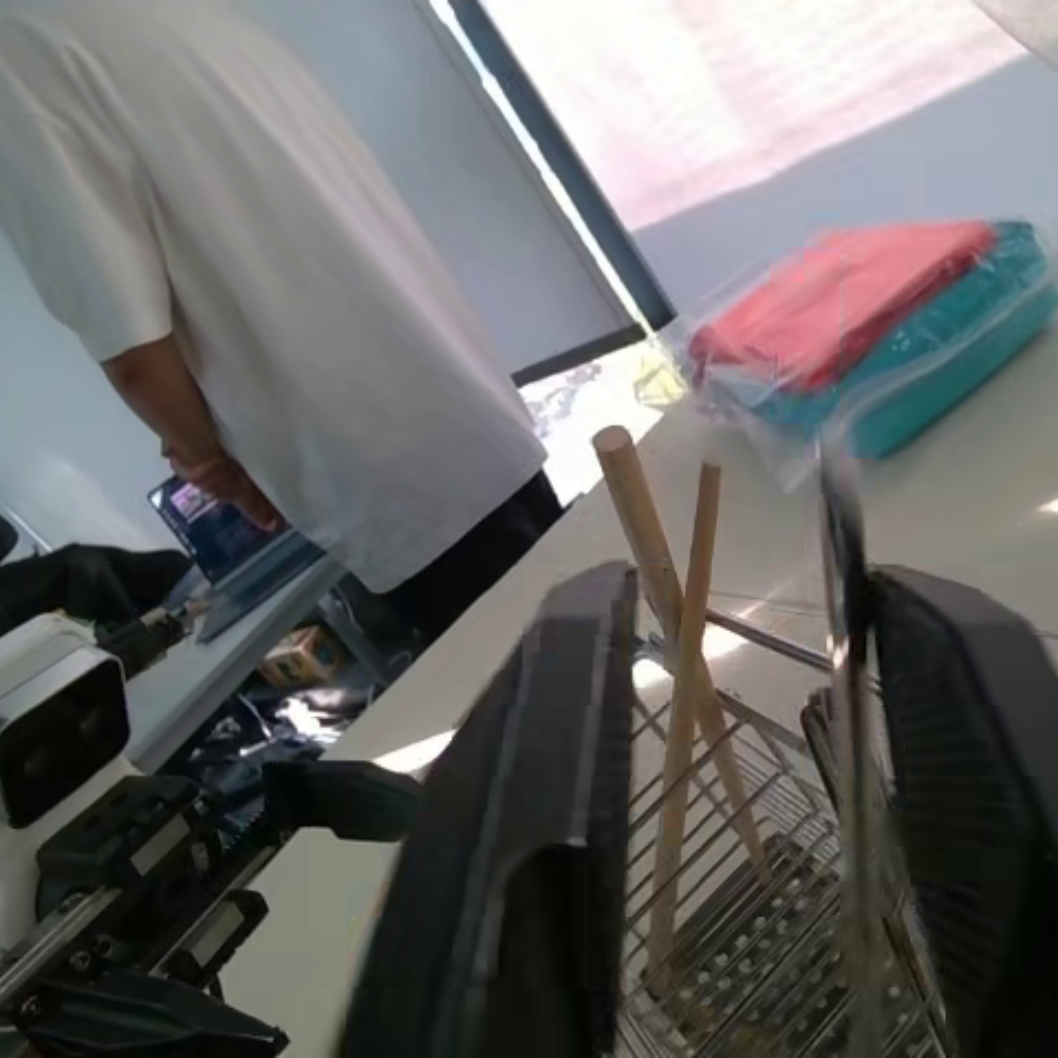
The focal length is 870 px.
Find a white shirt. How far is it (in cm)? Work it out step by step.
Position in the image: (208, 285)
Endpoints: (113, 383), (386, 178)
Size in pixels = √((386 - 113)² + (383 - 178)²) = 341 px
Actual size ≈ 39.6 cm
Depth = focal length · actual size / size in pixels = 870 · 39.6 / 341 = 101.0 cm
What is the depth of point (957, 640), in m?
0.08
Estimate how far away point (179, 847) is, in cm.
26.0
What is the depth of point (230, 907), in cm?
26.8
